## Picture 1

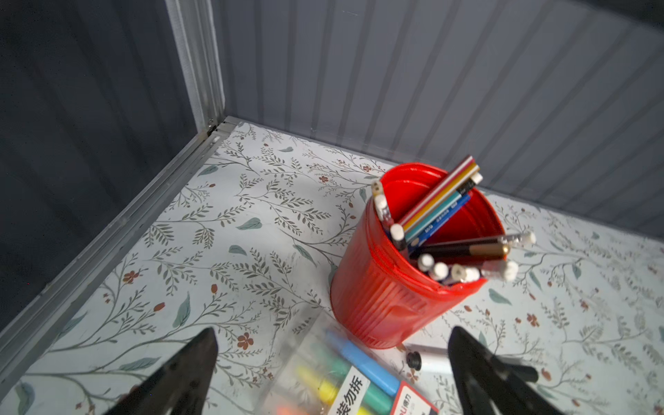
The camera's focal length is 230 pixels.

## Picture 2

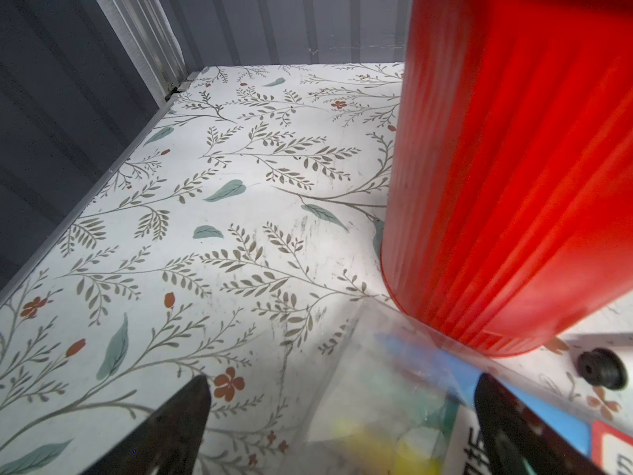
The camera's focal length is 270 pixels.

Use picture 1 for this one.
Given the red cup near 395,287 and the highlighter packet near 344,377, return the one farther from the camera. highlighter packet
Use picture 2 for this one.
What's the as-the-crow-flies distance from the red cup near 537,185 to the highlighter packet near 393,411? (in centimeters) 9.2
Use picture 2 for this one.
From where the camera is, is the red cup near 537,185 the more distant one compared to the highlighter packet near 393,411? No.
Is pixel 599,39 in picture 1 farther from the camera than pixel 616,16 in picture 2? Yes.
